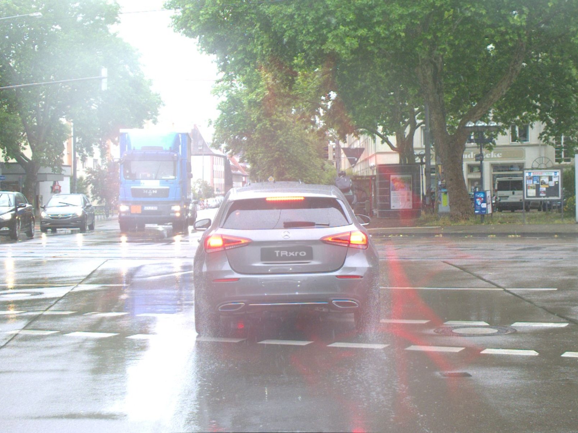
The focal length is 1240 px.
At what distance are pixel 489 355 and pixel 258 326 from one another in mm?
2037

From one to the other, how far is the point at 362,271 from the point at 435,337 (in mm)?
885

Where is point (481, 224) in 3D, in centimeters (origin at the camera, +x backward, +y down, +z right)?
(-4411, 30, 685)

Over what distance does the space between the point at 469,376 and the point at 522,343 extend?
1.79m

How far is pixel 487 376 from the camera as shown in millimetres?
9489

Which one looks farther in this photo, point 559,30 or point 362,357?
point 559,30

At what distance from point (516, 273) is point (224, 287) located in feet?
28.4

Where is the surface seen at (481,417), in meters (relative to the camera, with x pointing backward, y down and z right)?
(-7.82, 1.26, 1.21)

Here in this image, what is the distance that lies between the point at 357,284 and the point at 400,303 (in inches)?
16.4

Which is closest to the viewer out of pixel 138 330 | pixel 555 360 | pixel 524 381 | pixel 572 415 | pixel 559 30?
pixel 572 415

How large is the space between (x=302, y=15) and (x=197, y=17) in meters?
4.91

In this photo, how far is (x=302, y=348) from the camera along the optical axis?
11.1 m

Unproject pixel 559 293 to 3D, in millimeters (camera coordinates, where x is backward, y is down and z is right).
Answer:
(-15481, 960, 3363)

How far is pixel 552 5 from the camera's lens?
47.3 meters

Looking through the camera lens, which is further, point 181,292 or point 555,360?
point 181,292

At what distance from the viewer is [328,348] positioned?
36.2 feet

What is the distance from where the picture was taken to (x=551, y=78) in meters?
54.7

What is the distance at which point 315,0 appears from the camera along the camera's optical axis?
42535 mm

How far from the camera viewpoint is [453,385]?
899 centimetres

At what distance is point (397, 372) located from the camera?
10.9m

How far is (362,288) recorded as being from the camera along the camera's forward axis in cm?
1102

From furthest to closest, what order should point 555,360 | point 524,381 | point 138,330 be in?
point 138,330
point 555,360
point 524,381

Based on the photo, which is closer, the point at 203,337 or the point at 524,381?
the point at 524,381
